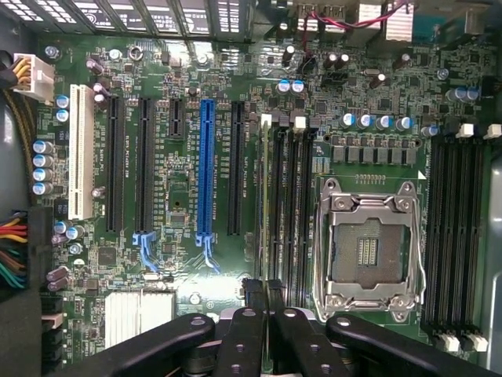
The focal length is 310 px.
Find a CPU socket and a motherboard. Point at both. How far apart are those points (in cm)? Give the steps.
CPU socket: at (369, 266), depth ≈ 22.1 cm
Motherboard: at (213, 166), depth ≈ 21.4 cm
Difference in the image plane ≈ 13.1 cm
Depth difference = 22.1 − 21.4 = 0.7 cm
Distance = √(difference in the image plane² + depth difference²) = √(13.1² + 0.7²) = 13.1 cm
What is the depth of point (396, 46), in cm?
20.0
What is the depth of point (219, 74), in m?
0.213
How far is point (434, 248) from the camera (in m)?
0.224
